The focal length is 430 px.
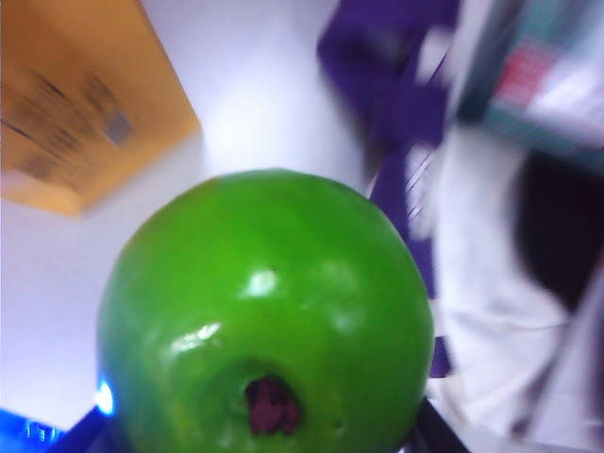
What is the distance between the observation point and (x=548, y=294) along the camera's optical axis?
26.6 cm

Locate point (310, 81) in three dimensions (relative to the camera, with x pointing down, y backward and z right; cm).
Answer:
(-9.7, -29.1, 0.2)

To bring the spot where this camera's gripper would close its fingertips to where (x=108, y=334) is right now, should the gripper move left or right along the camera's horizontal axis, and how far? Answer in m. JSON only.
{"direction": "left", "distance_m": 0.029}

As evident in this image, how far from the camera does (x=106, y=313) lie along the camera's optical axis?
84 millimetres

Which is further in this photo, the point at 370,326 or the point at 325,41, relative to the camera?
the point at 325,41

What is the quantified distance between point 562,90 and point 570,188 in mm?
77

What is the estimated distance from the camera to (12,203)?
10.39 inches

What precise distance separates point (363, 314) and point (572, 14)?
0.197m

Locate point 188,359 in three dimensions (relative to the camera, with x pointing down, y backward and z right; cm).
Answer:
(2.3, -7.3, -2.0)

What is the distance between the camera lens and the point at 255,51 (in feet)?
0.943

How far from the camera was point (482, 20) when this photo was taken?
0.228 meters

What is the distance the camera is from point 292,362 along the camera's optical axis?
74mm

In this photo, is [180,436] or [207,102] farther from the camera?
[207,102]

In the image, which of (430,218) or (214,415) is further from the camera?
(430,218)

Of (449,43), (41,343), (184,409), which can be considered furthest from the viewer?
(41,343)

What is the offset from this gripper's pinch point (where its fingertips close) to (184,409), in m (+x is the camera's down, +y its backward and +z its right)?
(-0.006, 0.022, -0.012)

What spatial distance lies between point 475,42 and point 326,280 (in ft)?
0.677

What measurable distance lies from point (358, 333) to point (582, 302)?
0.246 metres

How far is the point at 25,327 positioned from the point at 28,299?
1.6cm

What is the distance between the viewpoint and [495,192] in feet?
0.843

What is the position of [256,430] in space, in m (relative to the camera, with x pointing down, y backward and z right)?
(0.036, -0.076, -0.009)

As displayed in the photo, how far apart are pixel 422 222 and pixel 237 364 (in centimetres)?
19.2

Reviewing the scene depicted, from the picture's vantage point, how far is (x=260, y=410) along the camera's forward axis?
0.076 meters

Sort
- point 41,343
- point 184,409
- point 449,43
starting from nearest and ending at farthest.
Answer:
1. point 184,409
2. point 449,43
3. point 41,343

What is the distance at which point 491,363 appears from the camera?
0.254m

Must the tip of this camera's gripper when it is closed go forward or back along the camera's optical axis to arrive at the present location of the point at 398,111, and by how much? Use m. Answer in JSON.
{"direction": "forward", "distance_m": 0.141}

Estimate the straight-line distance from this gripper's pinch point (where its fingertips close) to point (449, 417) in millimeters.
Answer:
234
